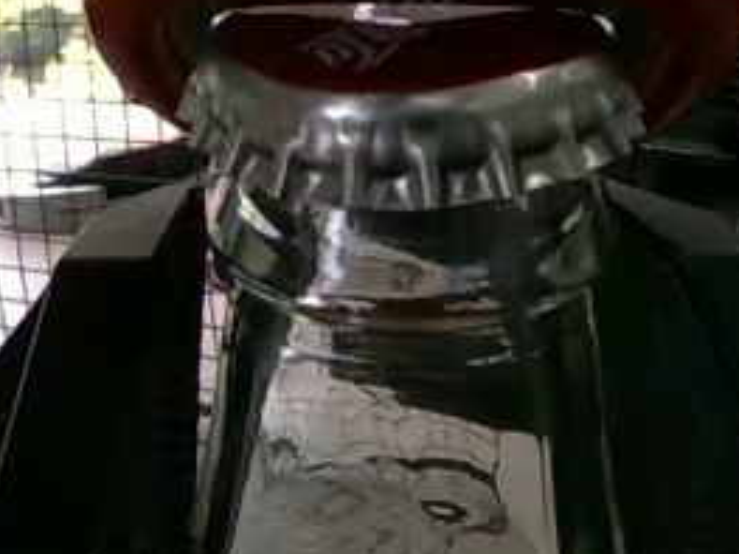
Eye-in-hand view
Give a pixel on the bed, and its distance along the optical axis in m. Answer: I'd need a view that shows the bed, and this one doesn't.
